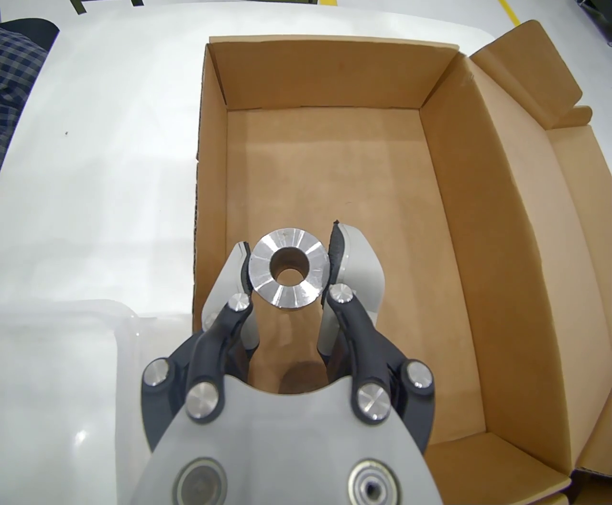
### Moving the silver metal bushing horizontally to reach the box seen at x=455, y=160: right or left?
Right.

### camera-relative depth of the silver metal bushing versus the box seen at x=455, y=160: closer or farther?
Closer.

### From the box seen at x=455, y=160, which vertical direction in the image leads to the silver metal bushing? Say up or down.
Down.

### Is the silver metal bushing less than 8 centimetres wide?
Yes.

